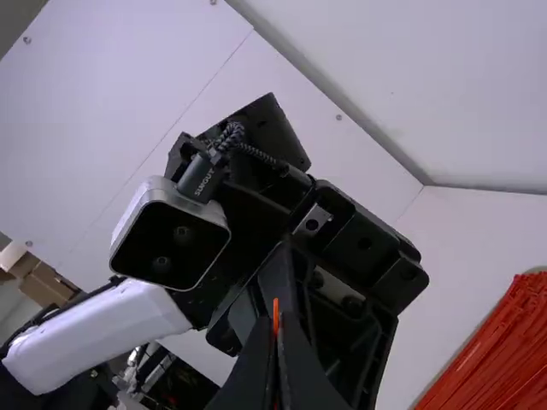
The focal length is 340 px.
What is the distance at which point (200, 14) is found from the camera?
0.79m

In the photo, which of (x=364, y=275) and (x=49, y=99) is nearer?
(x=364, y=275)

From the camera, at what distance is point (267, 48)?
2.684ft

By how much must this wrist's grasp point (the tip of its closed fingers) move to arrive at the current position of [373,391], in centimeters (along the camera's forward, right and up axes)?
(2.5, 3.5, -3.1)

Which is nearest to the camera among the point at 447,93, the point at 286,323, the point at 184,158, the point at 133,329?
the point at 286,323

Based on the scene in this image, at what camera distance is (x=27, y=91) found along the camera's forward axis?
75.8 cm

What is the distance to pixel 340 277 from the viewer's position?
15.0 centimetres

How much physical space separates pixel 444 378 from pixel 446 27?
497 millimetres

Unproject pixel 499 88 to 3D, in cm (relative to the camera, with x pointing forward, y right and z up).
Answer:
(48.0, 32.5, 17.5)

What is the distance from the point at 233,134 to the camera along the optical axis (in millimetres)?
143

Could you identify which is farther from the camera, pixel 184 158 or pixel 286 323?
pixel 184 158

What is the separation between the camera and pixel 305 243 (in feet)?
0.53

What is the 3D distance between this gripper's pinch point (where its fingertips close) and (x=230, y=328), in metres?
0.08

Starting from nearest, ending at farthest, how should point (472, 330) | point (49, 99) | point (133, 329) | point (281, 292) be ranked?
1. point (281, 292)
2. point (133, 329)
3. point (472, 330)
4. point (49, 99)

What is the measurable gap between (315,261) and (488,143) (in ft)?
1.96

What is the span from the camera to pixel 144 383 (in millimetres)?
1745

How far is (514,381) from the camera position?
399 millimetres

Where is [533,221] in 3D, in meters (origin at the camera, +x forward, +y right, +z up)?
(0.545, 0.426, -0.021)

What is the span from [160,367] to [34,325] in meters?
1.65

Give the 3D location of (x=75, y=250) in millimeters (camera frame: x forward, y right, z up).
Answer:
(807, -483, -101)

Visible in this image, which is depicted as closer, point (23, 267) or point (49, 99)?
point (49, 99)

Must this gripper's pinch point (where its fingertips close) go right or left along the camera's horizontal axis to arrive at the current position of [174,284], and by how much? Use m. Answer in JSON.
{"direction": "left", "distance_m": 0.047}

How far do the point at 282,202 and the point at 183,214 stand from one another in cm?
9.1

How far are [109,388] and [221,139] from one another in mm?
367

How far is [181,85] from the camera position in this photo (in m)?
0.80

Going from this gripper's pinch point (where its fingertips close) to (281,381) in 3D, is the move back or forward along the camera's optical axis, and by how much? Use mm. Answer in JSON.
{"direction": "back", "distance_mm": 30}
